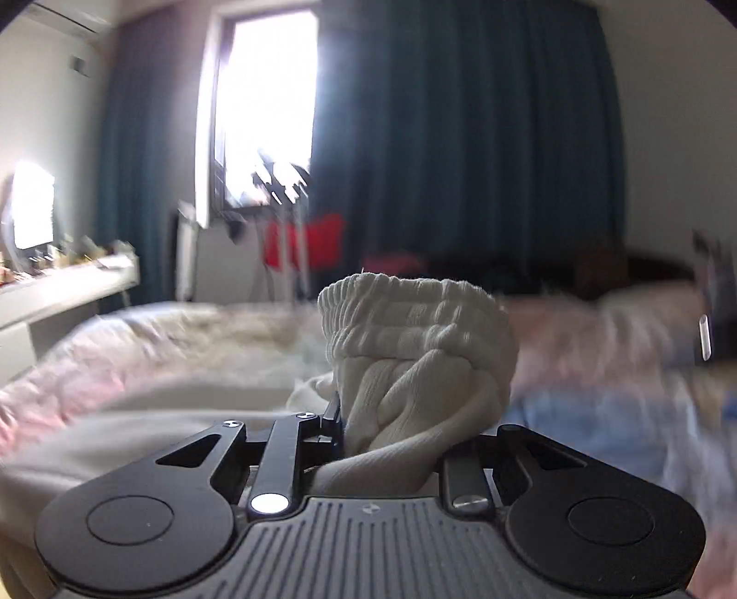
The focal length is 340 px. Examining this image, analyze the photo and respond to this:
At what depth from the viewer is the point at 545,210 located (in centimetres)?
154.7

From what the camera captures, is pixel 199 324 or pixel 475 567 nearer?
pixel 475 567

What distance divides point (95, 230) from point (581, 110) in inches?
119.92

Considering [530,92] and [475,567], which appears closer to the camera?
[475,567]

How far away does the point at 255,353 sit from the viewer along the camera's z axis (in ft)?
1.864

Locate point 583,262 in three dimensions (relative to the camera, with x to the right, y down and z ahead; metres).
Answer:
(0.950, -0.262, 1.361)

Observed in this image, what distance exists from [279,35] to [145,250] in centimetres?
154.1

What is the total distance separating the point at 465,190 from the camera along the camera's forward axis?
1564 millimetres

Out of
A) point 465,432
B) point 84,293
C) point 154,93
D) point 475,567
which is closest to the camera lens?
point 475,567

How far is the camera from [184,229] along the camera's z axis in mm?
1057

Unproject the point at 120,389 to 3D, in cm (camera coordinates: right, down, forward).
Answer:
(-38.5, 10.4, 40.8)

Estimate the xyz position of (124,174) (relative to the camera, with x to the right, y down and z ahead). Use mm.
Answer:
(-1614, -936, 1630)

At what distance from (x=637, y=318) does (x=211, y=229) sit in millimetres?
2024

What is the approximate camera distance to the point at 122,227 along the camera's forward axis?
5.583 ft

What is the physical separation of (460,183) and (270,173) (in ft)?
3.013

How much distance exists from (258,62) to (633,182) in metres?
2.244

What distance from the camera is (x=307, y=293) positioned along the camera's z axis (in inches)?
56.83

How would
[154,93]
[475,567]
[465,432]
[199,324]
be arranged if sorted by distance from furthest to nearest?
[154,93] → [199,324] → [465,432] → [475,567]

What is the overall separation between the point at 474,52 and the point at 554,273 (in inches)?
49.33

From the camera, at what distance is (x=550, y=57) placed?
1288 mm

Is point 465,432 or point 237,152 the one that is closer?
point 465,432

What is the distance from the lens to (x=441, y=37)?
4.363 ft

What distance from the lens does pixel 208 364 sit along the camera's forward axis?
52.4 centimetres
